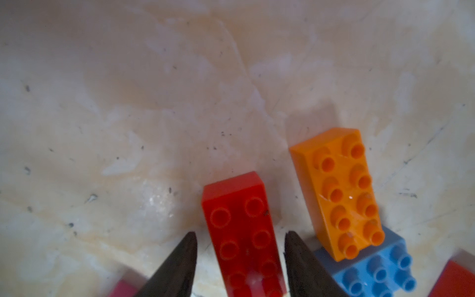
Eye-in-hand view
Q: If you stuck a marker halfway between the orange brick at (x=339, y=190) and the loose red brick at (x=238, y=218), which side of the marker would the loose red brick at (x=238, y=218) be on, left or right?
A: left
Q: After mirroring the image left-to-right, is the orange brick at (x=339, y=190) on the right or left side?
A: left
